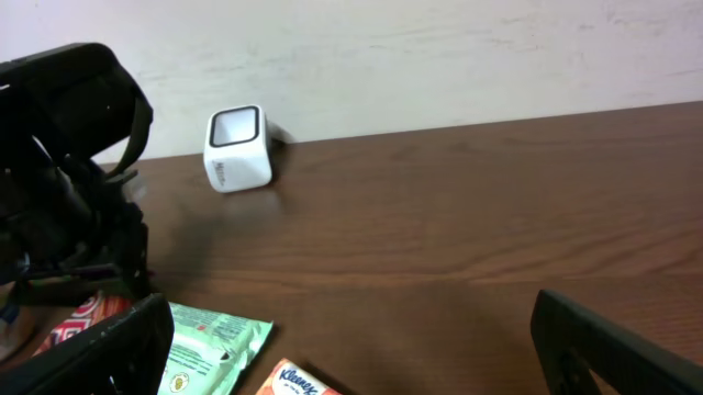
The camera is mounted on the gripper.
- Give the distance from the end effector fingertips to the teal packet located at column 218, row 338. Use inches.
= 8.2
